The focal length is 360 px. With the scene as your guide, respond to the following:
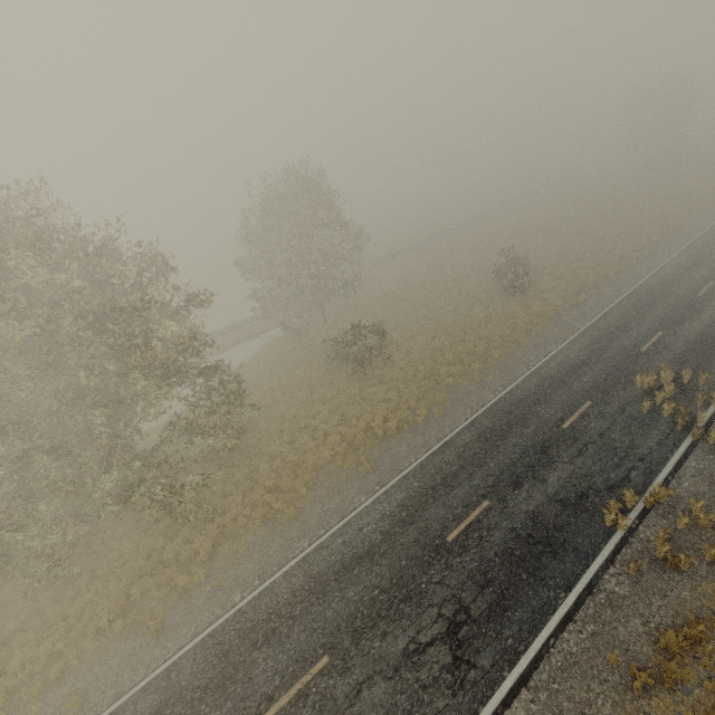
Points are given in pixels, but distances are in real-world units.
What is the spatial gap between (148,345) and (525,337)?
20609 mm

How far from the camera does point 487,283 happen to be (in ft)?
107

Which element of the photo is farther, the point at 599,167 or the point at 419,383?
the point at 599,167

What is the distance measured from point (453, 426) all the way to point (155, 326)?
570 inches

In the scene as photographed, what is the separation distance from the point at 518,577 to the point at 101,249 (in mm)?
18996

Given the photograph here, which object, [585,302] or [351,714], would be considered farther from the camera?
[585,302]

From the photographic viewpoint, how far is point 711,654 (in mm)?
8742

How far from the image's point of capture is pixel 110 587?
1501cm

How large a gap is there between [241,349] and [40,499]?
76.2ft

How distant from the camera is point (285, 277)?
2839 cm

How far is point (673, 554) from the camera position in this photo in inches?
423

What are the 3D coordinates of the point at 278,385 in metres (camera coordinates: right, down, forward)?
(-6.01, 2.17, 27.27)

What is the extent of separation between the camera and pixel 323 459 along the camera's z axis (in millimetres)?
18281

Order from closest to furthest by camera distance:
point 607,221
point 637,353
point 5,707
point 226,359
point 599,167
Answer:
point 5,707 → point 637,353 → point 226,359 → point 607,221 → point 599,167

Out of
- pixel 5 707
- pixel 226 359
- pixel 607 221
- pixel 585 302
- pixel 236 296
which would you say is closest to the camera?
pixel 5 707

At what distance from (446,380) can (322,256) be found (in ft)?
50.2

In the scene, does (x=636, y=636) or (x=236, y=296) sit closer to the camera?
(x=636, y=636)

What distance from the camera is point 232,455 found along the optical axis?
66.4 ft

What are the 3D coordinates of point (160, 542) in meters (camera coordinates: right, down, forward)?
(-9.03, 8.47, 16.38)

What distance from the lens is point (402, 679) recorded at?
9.70 m
